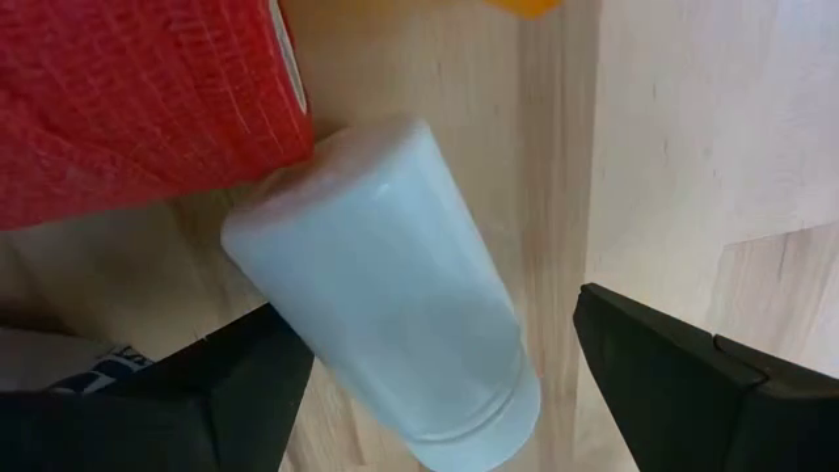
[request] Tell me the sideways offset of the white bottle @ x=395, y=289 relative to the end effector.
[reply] Left 0.014m.
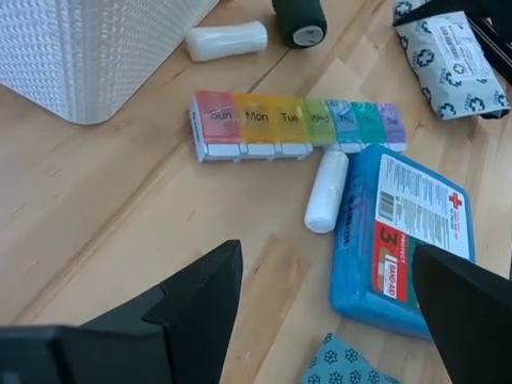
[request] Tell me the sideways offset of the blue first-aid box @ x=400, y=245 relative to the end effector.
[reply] Right 0.076m.
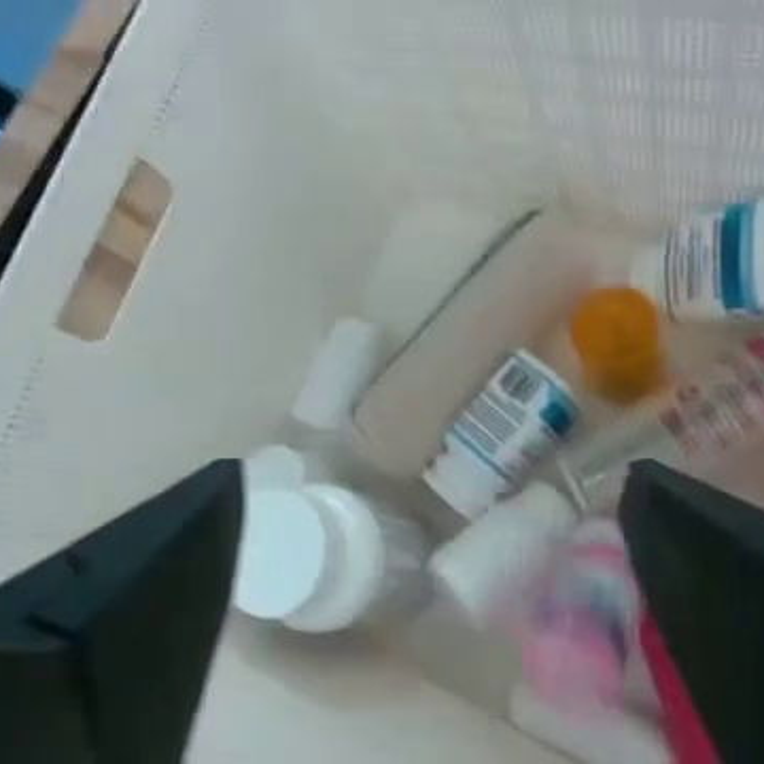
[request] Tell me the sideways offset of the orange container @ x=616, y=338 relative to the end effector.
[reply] Right 0.099m.
